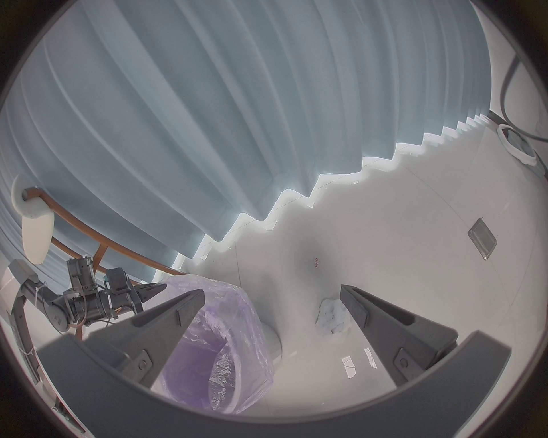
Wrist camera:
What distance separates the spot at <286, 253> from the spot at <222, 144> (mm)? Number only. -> 382
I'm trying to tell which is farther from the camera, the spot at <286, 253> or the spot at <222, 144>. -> spot at <286, 253>
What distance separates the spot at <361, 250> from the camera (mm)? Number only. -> 399
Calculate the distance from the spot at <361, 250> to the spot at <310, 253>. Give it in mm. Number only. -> 157
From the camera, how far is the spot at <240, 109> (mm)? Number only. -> 333
